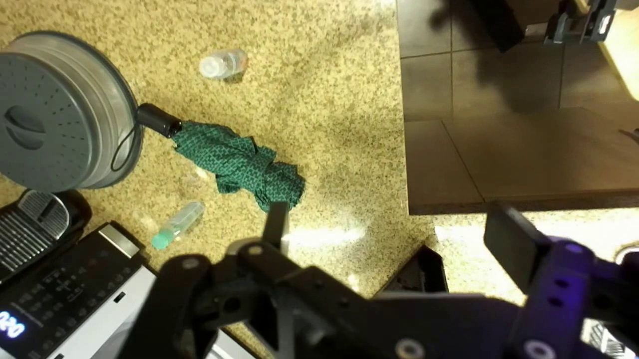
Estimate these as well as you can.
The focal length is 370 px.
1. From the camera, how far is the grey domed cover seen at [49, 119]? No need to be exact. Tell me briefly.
The grey domed cover seen at [49, 119] has a depth from the camera of 524 mm.
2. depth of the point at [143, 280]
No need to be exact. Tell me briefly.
The range from the camera to the point at [143, 280] is 649 mm.
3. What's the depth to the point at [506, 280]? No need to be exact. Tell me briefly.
Relative to the camera, the point at [506, 280] sits at a depth of 591 mm.
